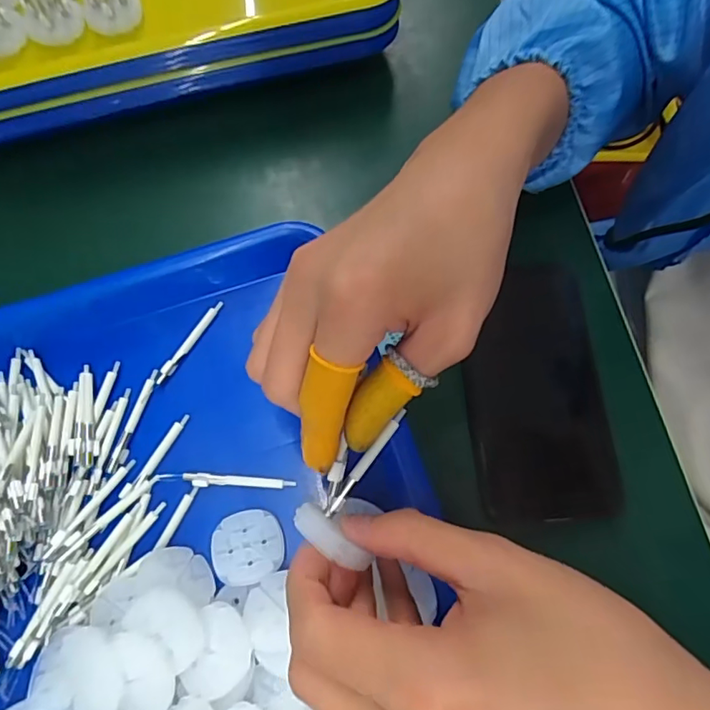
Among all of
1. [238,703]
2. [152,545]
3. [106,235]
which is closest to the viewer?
[238,703]

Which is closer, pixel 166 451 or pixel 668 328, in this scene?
pixel 166 451

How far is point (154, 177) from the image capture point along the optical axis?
1.239ft

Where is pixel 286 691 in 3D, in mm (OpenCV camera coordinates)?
(-29, 145, 226)

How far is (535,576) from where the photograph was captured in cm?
18.1

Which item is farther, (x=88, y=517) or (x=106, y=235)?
(x=106, y=235)

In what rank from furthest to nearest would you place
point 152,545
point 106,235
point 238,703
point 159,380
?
point 106,235 → point 159,380 → point 152,545 → point 238,703

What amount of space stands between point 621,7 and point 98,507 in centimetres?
38.5

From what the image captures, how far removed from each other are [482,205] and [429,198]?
0.070 feet

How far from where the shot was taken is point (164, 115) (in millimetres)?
373

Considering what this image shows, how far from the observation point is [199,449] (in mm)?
289

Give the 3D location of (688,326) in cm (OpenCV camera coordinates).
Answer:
(23.2, -2.0, 36.5)

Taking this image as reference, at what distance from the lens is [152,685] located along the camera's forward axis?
21.7cm

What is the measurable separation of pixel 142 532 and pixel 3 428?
0.09 meters

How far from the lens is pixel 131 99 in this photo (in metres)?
0.34

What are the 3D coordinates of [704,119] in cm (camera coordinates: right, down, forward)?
(19.1, -12.9, 28.6)

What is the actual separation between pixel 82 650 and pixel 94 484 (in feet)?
0.28

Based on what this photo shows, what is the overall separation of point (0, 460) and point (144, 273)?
0.12m

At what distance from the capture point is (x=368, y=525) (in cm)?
21.0

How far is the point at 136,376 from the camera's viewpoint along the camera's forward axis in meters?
0.30

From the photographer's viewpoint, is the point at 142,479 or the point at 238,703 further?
the point at 142,479

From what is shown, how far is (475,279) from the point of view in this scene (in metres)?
0.20

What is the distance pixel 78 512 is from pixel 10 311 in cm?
12.1
